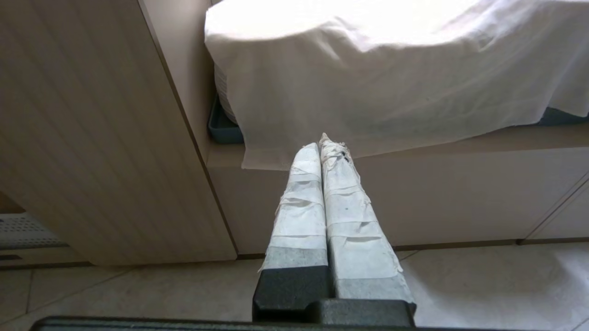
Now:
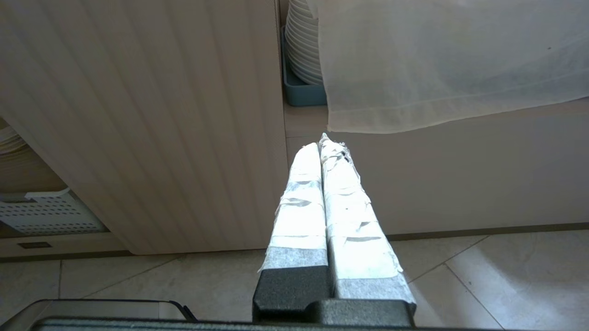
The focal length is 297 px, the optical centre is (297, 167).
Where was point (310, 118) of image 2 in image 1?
[230, 155]
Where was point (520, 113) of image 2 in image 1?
[414, 151]
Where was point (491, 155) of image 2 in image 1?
[397, 185]
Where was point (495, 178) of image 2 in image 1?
[408, 203]
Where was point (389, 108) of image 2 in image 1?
[293, 148]
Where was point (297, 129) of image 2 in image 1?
[218, 165]
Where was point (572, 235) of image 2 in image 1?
[494, 250]
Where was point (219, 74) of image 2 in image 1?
[137, 128]
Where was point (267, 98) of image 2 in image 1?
[181, 144]
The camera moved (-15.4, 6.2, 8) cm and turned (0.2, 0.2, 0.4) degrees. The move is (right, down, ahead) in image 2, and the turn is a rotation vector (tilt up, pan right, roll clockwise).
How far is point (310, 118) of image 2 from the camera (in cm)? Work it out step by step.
Same point in image 1: (230, 155)
Lens distortion: small
Corrected for the turn = (230, 155) rotated by (-0.2, -0.2, -0.4) degrees = (229, 157)
Shift in x = 229 - 310 = -81 px
Pixels from centre = 229 - 297 = -68 px
Depth = (focal length * move right - pixels from centre * move ahead) / shift = (297 * (-15.4) - (-68) * 8) / (-81) = (-4573.8 - (-544)) / (-81) = -4029.8 / (-81) = 49.8 cm
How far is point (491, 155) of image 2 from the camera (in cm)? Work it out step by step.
Same point in image 1: (397, 185)
Lens distortion: small
Corrected for the turn = (397, 185) rotated by (-0.2, -0.2, -0.4) degrees = (396, 185)
Shift in x = 396 - 491 = -95 px
Pixels from centre = 396 - 297 = 99 px
Depth = (focal length * move right - pixels from centre * move ahead) / shift = (297 * (-15.4) - 99 * 8) / (-95) = (-4573.8 - 792) / (-95) = -5365.8 / (-95) = 56.5 cm
